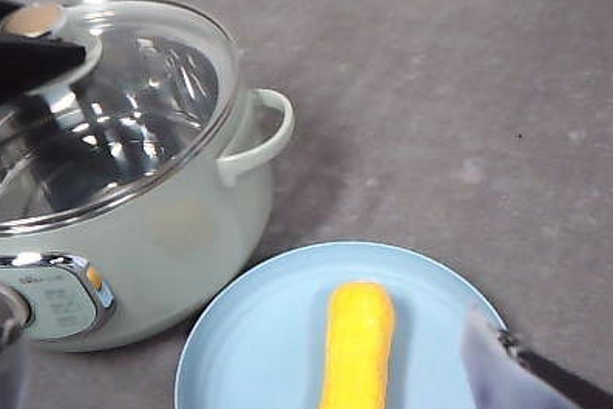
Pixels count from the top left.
Prompt: For the yellow corn to end up at the light-blue plate @ (249, 377), does it shift right or left?
Response: left

Prompt: Down or up: in the picture, where is the yellow corn compared with the light-blue plate @ (249, 377)?
Response: up

